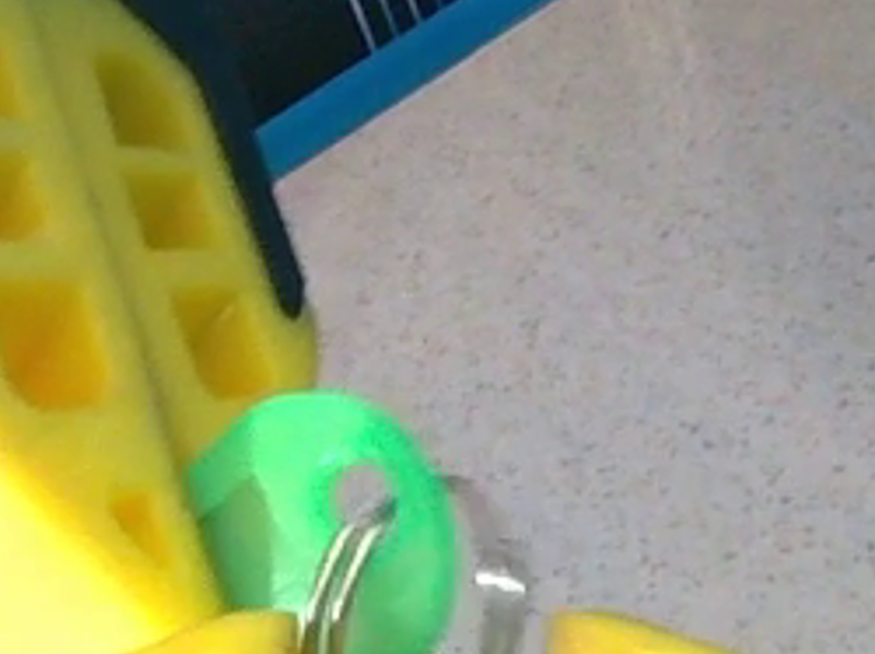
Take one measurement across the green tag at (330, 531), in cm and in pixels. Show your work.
Real span ~ 2.1 cm
Edge pixels: (230, 431), (440, 641)
Apparent span = sqrt((440 - 230)**2 + (641 - 431)**2) = 297 px
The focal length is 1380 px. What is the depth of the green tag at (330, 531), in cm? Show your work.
Distance = focal length * real span / apparent span = 1380 * 2.1 / 297 = 9.8 cm
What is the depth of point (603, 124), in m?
0.723
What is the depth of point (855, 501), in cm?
48.9
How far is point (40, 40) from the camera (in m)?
0.114
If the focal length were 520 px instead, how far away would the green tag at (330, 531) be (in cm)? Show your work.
Distance = focal length * real span / apparent span = 520 * 2.1 / 297 = 3.7 cm
